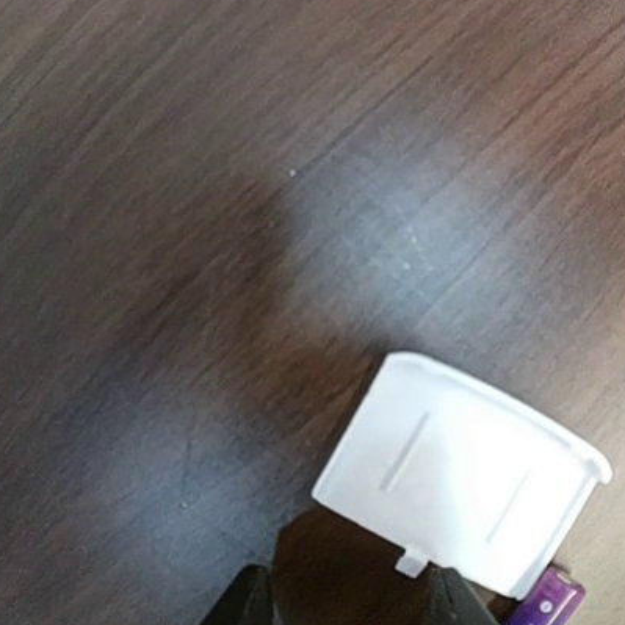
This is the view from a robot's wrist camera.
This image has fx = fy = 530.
Question: Imagine someone sliding the detached battery cover near (447, 467) over to the blue-purple battery. Right or left, in the image?
Answer: right

Question: quick one: in the image, would the detached battery cover near (447, 467) go down or up to get to the blue-purple battery?
Answer: down

